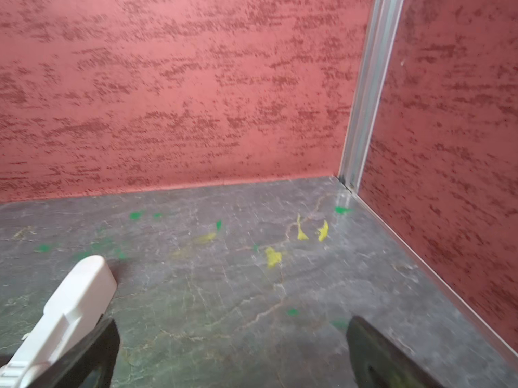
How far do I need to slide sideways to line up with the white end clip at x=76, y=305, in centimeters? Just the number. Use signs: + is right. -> -15.0
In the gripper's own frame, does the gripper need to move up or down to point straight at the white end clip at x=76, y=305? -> down
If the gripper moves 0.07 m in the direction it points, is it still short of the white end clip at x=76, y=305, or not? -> yes
